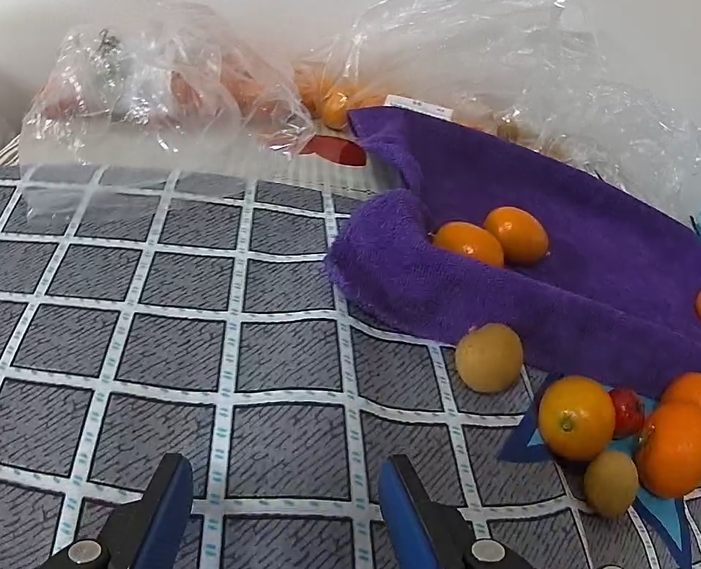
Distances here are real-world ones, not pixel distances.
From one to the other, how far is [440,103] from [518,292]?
25.1 centimetres

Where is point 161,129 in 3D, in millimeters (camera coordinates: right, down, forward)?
(-108, -96, 241)

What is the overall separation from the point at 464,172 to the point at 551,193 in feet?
0.272

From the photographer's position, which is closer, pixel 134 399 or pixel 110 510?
pixel 110 510

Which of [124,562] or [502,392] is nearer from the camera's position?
[124,562]

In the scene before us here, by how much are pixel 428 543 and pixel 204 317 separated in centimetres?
12.2

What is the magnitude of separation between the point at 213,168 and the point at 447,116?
0.689 ft

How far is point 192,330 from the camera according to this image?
16.0 cm

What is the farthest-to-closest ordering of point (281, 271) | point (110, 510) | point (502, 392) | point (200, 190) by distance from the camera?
1. point (200, 190)
2. point (281, 271)
3. point (502, 392)
4. point (110, 510)

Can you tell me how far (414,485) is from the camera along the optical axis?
93mm

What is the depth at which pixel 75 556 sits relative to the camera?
5.8 cm

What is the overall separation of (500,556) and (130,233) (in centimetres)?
19.4

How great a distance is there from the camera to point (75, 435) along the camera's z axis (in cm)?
11.4

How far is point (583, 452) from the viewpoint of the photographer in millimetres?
142

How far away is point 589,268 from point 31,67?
22.31 inches

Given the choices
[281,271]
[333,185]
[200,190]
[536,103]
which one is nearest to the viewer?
[281,271]

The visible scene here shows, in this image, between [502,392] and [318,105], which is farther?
[318,105]

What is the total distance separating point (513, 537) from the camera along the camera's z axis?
0.124m

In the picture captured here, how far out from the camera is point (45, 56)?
1.205ft

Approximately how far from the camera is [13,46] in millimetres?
350

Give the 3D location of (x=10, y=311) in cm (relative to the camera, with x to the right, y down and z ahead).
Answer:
(-13.5, 0.6, 14.3)

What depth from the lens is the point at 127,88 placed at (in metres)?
0.243

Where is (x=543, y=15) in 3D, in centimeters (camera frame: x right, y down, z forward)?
(17.7, -24.2, 32.2)
